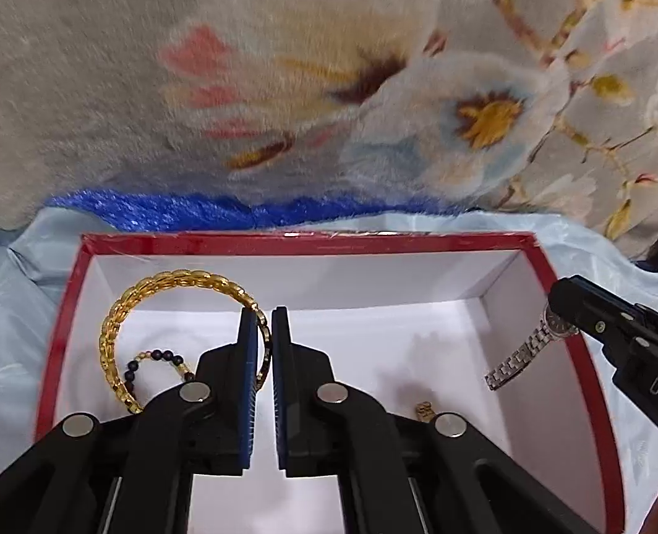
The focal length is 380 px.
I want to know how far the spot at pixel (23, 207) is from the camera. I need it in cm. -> 25.0 centimetres
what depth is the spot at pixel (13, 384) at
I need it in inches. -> 8.1 inches
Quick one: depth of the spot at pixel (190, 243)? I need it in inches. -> 8.6 inches
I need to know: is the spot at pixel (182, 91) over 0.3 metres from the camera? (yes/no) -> No
